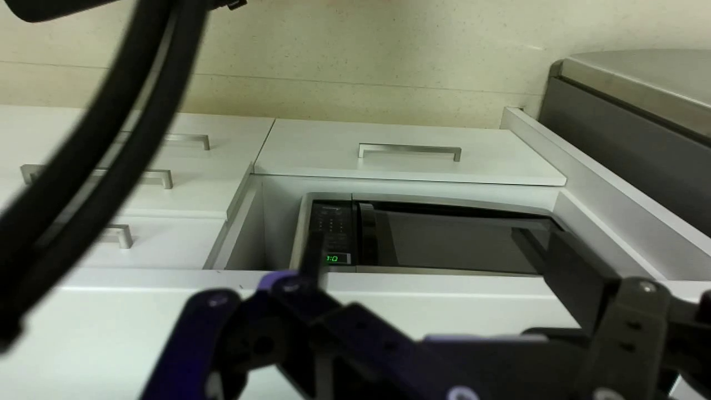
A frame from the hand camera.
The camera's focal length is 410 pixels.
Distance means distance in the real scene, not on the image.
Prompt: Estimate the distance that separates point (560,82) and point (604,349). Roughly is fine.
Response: 49in

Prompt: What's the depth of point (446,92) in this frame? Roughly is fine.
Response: 47in

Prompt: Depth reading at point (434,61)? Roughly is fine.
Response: 45in

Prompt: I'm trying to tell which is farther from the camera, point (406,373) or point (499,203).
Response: Point (499,203)

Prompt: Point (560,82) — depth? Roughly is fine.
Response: 45in

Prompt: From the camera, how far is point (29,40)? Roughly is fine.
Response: 41in

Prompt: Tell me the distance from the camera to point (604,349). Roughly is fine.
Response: 3in

